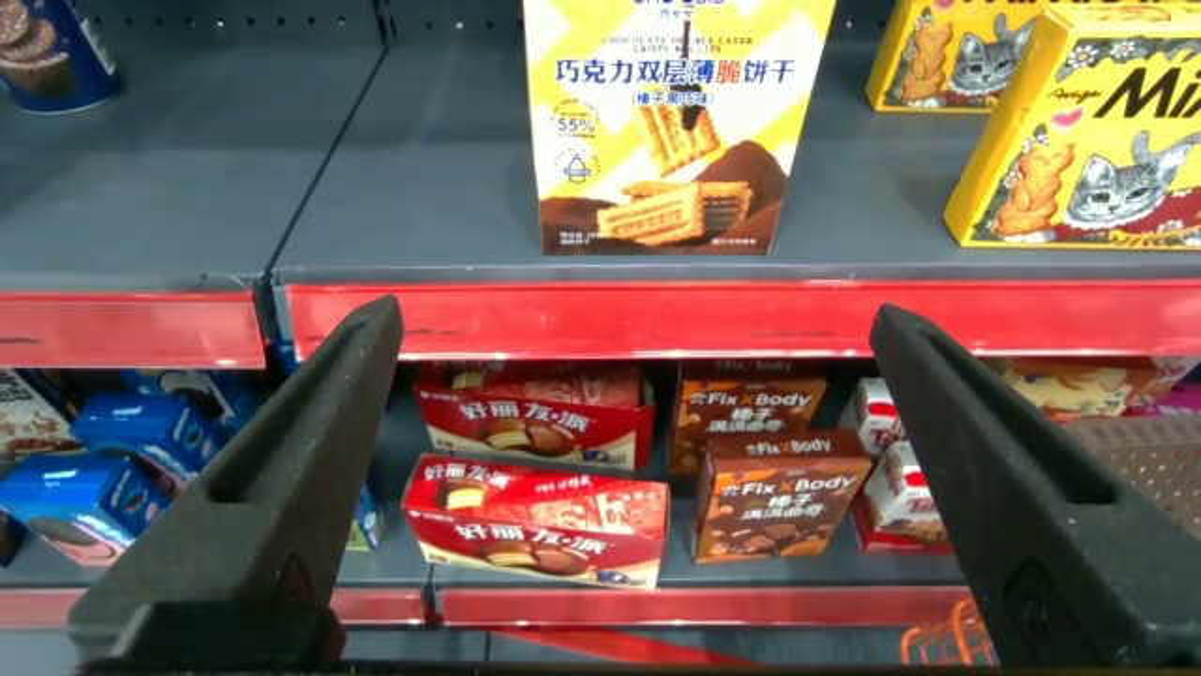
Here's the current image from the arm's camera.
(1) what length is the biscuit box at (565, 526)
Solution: 22.3 cm
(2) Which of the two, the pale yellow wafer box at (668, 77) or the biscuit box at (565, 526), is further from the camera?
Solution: The biscuit box
